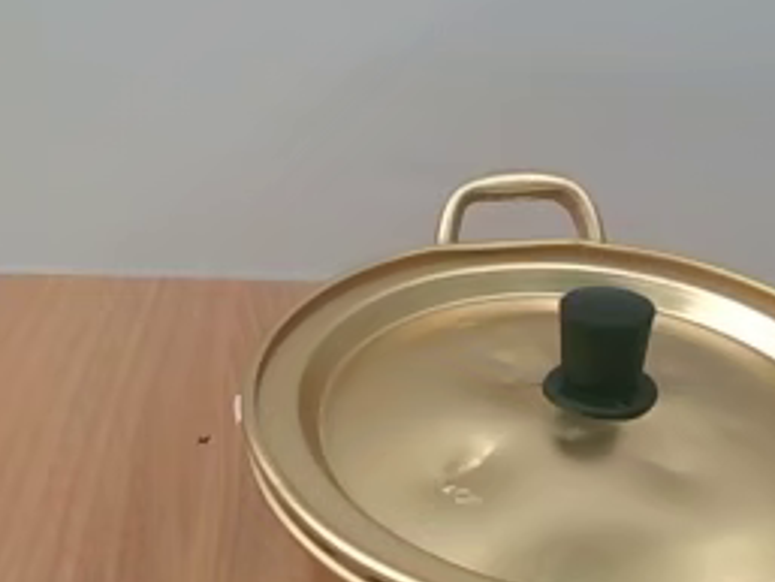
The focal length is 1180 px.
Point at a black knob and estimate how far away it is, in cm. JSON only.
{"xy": [598, 381], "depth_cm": 27.5}
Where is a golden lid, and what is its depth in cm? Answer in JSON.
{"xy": [429, 402], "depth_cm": 28.4}
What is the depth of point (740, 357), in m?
0.319
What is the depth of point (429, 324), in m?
0.324
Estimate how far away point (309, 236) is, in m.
0.479
